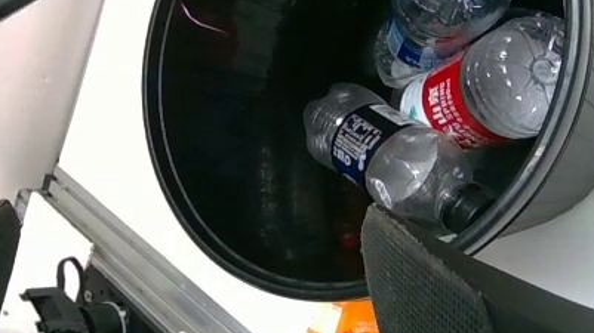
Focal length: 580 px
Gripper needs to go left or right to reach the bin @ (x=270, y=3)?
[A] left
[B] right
B
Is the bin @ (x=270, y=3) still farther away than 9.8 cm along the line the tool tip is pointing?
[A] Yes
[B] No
A
